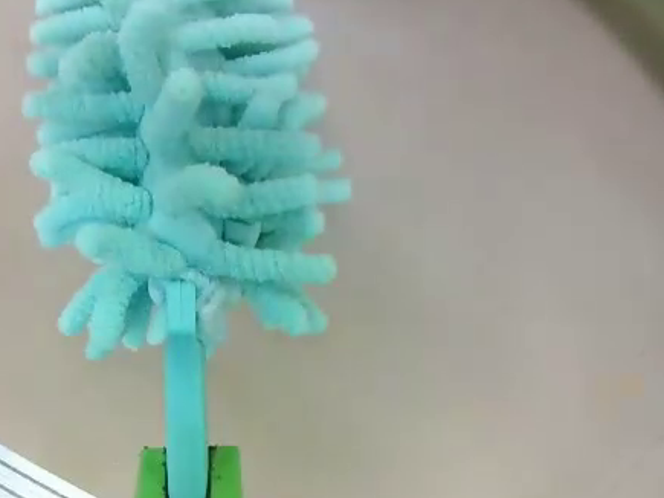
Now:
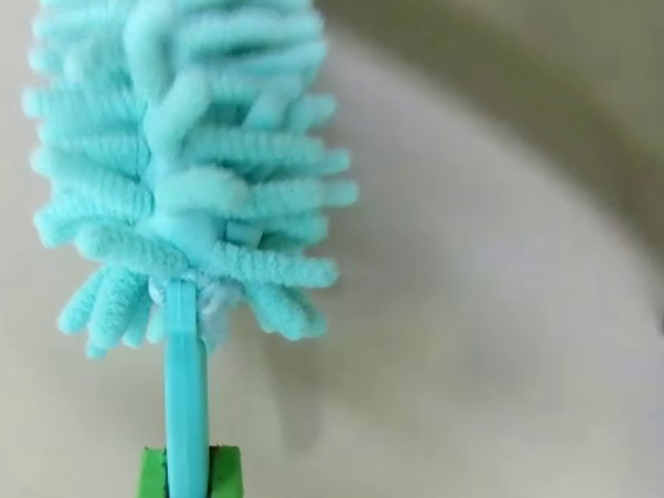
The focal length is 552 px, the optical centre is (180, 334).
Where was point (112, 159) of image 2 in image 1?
moved
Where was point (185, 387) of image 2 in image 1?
moved
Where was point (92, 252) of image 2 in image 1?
moved
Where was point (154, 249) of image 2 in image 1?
moved
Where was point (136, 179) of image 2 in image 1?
moved
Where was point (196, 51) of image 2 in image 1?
moved
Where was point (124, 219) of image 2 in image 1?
moved
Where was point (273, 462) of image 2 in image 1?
out of view
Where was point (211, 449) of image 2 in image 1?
on the gripper
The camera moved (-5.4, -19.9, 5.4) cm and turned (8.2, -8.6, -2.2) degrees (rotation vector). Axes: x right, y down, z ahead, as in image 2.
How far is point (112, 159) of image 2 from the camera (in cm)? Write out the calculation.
Match in image 1: it moved, so can't triangulate
Depth ≈ 11.1 cm
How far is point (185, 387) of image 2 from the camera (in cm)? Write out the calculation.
Match in image 1: it moved, so can't triangulate
Depth ≈ 11.8 cm
